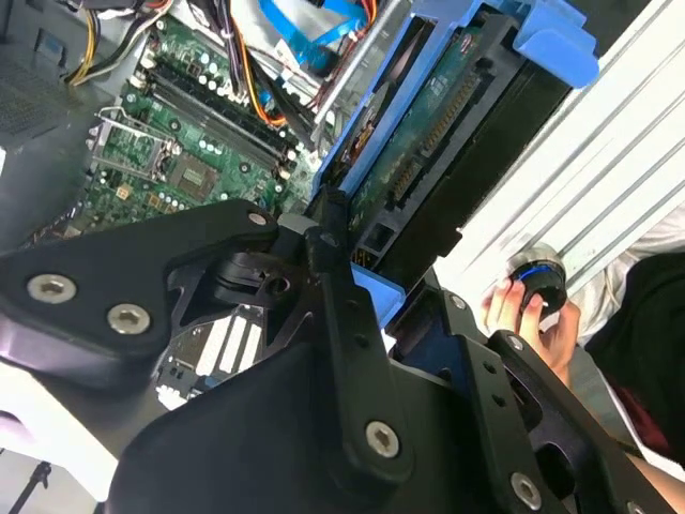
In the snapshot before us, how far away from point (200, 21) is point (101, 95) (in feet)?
0.386

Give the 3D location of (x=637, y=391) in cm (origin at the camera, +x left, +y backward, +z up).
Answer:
(-56.3, -79.6, -25.9)

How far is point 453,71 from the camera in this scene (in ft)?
0.351

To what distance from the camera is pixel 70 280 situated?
6.7cm

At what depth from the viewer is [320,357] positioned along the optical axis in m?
0.078

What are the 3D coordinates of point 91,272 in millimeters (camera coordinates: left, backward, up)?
(42, -71, -3)

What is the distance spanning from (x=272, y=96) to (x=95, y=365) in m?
0.311

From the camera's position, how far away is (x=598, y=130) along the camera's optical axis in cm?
41.1

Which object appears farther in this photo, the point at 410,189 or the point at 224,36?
the point at 224,36

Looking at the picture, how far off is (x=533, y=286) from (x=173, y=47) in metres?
0.421

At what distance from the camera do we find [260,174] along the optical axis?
0.423m

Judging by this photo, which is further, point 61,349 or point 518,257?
point 518,257

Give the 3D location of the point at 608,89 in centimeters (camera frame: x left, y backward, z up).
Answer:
(-24.9, -39.1, 15.4)

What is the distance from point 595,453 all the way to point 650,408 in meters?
0.896

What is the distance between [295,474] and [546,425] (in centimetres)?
6.8

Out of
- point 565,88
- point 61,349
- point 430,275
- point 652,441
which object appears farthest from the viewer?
point 652,441

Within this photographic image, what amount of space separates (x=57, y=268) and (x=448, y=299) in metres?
0.096

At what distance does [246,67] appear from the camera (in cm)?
32.4

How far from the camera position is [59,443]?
6.4 cm

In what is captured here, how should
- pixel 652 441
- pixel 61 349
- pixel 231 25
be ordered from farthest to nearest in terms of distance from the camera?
pixel 652 441 → pixel 231 25 → pixel 61 349

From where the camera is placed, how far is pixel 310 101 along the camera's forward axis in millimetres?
336

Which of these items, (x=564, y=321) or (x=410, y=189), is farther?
(x=564, y=321)

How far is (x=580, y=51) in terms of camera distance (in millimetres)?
90
